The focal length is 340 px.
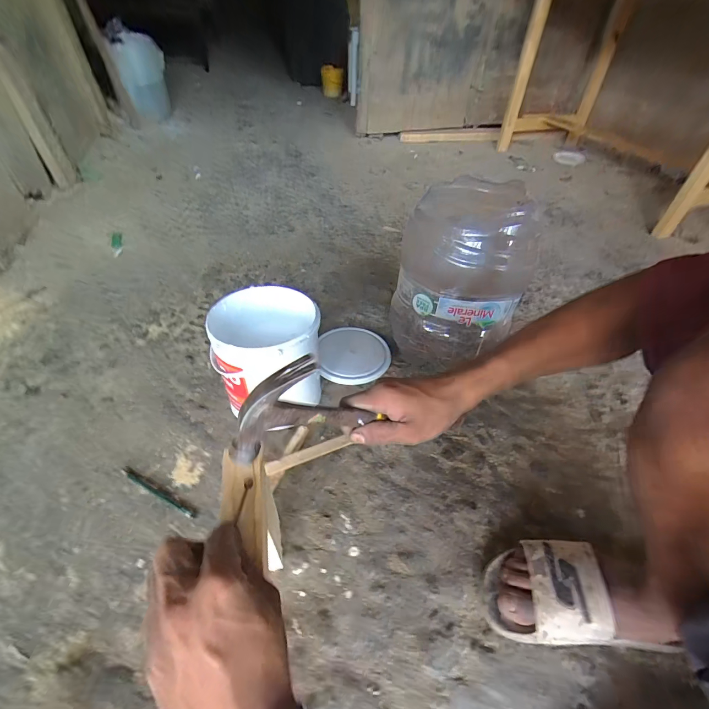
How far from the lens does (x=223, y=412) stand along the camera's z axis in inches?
25.05

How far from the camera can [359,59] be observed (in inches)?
78.43

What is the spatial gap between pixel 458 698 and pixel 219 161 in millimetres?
1921

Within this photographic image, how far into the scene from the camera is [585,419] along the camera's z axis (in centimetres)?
67.4

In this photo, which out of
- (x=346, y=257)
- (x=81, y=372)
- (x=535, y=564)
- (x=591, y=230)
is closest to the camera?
(x=535, y=564)

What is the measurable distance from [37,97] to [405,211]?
54.52 inches

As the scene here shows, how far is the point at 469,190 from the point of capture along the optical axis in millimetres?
660

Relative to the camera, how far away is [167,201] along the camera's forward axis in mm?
1209

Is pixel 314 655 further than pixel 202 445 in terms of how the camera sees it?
No

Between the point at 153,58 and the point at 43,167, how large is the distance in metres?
1.361

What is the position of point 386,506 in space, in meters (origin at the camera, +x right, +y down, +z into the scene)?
(0.049, 0.235, 0.527)

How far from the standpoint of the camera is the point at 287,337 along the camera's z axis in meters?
0.643

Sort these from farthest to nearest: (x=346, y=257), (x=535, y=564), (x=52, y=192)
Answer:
(x=52, y=192) → (x=346, y=257) → (x=535, y=564)

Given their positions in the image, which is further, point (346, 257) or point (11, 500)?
point (346, 257)

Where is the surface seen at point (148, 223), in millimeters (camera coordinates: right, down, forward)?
(-665, -422, 1099)

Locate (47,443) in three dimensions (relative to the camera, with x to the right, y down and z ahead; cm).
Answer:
(-50.6, 14.8, 56.2)

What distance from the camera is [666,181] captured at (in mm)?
1737

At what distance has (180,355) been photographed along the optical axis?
0.733 metres

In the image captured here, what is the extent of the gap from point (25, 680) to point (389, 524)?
1.455ft

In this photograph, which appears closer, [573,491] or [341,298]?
[573,491]

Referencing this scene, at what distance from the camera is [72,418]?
59.8 centimetres

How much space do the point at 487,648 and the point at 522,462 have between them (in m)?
0.280

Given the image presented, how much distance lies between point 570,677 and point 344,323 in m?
0.705
